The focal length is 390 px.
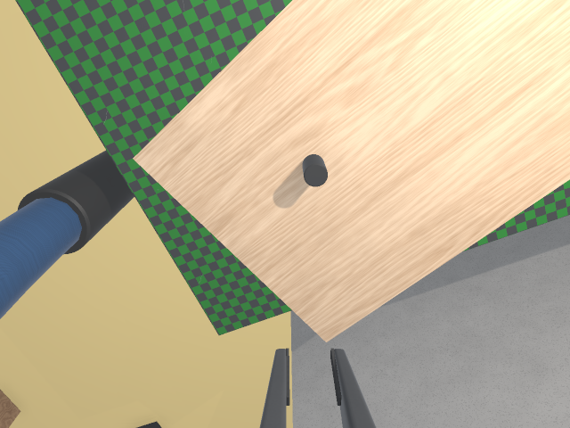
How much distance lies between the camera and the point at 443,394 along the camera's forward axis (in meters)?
0.706

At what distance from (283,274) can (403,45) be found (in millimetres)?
317

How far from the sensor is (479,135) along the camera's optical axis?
46.1 centimetres

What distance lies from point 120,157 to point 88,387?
178.8 cm

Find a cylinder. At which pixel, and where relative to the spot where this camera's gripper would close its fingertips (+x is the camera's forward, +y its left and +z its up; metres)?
(314, 170), offset (0.280, -0.023, 0.102)

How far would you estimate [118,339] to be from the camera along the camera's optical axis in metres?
1.729

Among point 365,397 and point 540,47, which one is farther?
point 365,397

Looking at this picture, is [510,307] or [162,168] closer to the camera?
[162,168]

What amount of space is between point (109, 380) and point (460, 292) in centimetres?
164.7

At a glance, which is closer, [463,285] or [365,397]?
[365,397]

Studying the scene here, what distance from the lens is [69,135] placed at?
1376mm

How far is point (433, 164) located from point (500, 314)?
0.508 metres

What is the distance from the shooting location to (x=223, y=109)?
0.450m

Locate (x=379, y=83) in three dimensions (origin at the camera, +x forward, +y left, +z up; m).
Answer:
(0.438, -0.107, 0.147)

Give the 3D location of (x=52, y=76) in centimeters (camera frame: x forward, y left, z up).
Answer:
(129.9, 77.9, 46.0)

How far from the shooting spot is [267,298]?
552mm

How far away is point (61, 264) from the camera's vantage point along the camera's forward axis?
158.1cm

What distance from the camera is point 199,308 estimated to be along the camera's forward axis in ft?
5.456
